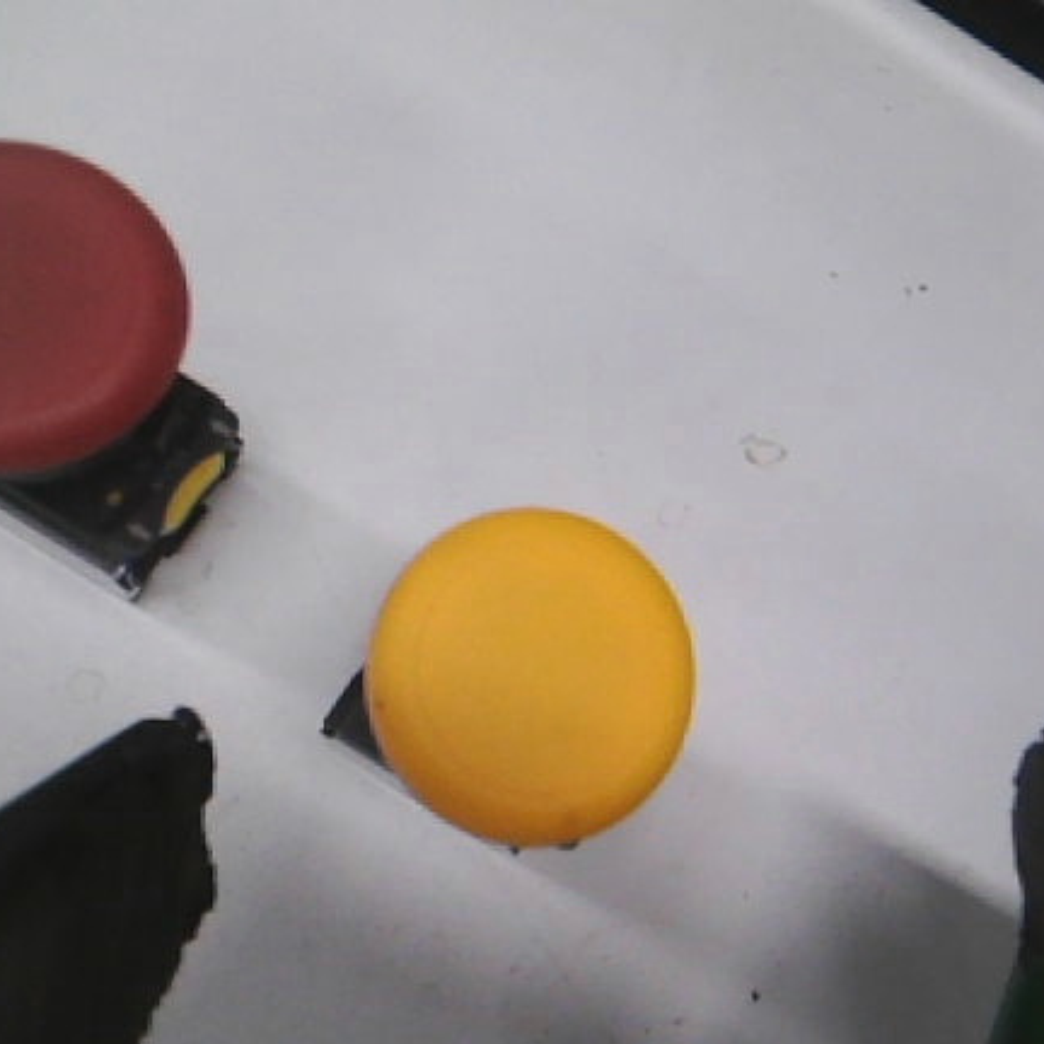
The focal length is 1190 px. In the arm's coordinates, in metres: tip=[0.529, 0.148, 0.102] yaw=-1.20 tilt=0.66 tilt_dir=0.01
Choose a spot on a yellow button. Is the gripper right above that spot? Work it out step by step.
Yellow button: at (532, 665)
Where the gripper would land: (570, 864)
Gap right in the picture ≈ -0.006 m
Gap up in the picture ≈ 0.021 m
Picture right, in the arm's axes = (cos(yaw), sin(yaw)) = (cos(-1.20), sin(-1.20)) = (0.362, -0.932)
Picture up, in the arm's axes = (-sin(yaw), cos(yaw)) = (0.932, 0.362)
Move = gap right × picture right + gap up × picture up = -0.006 × (0.362, -0.932) + 0.021 × (0.932, 0.362) = (0.017, 0.013) m
Goal = tip + move = (0.529, 0.148) + (0.017, 0.013) = (0.546, 0.161) m
Length of the move = √(0.017² + 0.013²) = 0.021 m
Lined up (within 0.02 m)? 0.021 ≥ 0.02, so no
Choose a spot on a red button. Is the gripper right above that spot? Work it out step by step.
Red button: at (22, 308)
Where the gripper would land: (570, 864)
Gap right in the picture ≈ -0.064 m
Gap up in the picture ≈ 0.058 m
Picture right, in the arm's axes = (cos(yaw), sin(yaw)) = (cos(-1.20), sin(-1.20)) = (0.362, -0.932)
Picture up, in the arm's axes = (-sin(yaw), cos(yaw)) = (0.932, 0.362)
Move = gap right × picture right + gap up × picture up = -0.064 × (0.362, -0.932) + 0.058 × (0.932, 0.362) = (0.031, 0.081) m
Goal = tip + move = (0.529, 0.148) + (0.031, 0.081) = (0.560, 0.229) m
Length of the move = √(0.031² + 0.081²) = 0.087 m
Lined up (within 0.02 m)? 0.087 ≥ 0.02, so no
